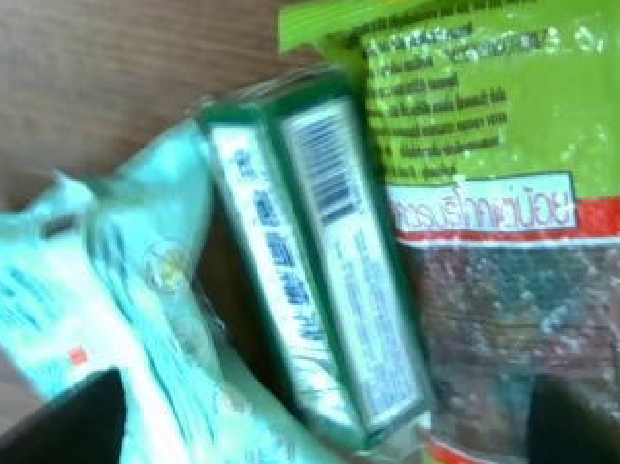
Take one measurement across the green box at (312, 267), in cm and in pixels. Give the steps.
Actual span ≈ 3.5 cm
Opposite edges: (256, 285), (393, 242)
Span in the image = √((393 - 256)² + (285 - 242)²) = 144 px
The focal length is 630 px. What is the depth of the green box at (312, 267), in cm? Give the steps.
Depth = focal length × actual span / span in the image = 630 × 3.5 / 144 = 15.3 cm
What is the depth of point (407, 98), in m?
0.14
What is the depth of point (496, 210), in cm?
13.8
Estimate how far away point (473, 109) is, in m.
0.13
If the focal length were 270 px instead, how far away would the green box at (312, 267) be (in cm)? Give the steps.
Depth = focal length × actual span / span in the image = 270 × 3.5 / 144 = 6.6 cm
